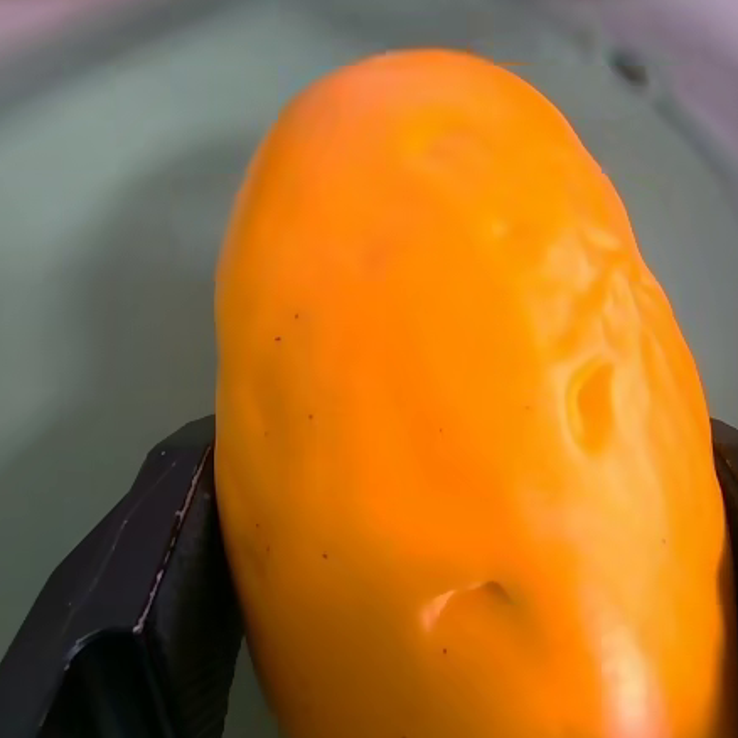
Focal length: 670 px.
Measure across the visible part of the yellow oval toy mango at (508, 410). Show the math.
Real size ≈ 5.3 cm
Edge pixels: (215, 428), (705, 399)
Apparent size = √((705 − 215)² + (428 − 399)²) = 491 px
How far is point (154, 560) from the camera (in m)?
0.061
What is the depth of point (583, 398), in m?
0.060
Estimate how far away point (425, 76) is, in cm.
7.6
